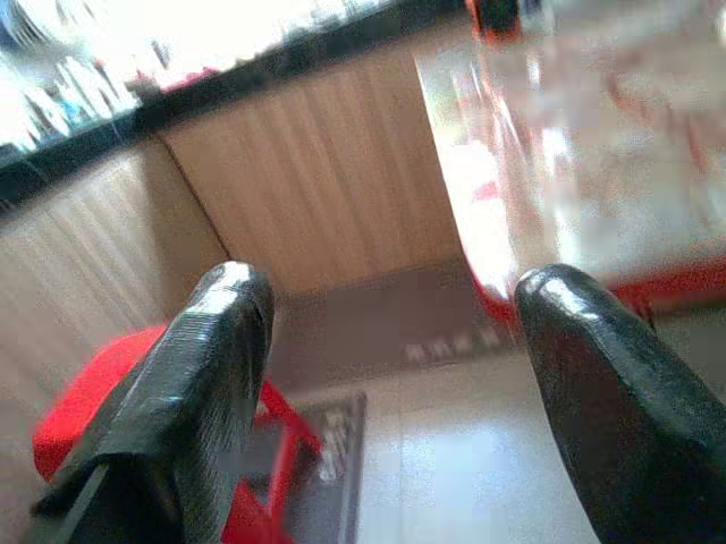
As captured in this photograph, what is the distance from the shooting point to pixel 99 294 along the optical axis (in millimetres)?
963

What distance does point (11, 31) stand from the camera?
105.3 centimetres

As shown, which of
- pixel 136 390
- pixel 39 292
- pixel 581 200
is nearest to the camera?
pixel 136 390

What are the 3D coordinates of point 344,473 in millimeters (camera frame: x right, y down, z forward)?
(-49, 425, 963)

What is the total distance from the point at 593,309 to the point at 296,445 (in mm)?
979

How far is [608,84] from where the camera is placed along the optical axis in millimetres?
345

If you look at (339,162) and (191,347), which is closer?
(191,347)

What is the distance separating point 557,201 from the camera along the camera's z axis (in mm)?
239

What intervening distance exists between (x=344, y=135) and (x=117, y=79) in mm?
629

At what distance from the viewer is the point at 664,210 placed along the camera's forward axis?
8.03 inches

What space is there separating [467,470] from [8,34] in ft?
4.54

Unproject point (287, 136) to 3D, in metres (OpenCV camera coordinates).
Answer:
(-0.222, -0.374, 1.269)

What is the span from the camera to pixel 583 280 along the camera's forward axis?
0.09m

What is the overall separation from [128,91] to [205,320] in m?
1.42

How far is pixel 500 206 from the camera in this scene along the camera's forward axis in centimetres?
25.9

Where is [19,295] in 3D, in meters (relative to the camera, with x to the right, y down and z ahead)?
(-0.621, 0.042, 0.811)

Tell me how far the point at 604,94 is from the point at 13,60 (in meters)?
1.24

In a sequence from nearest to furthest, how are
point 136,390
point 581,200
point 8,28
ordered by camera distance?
point 136,390
point 581,200
point 8,28

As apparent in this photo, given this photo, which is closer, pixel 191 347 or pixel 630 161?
pixel 191 347

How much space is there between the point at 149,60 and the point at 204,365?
138.0 cm

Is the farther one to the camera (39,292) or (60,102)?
(60,102)

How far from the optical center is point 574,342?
7.6cm

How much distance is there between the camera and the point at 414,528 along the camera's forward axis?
832mm
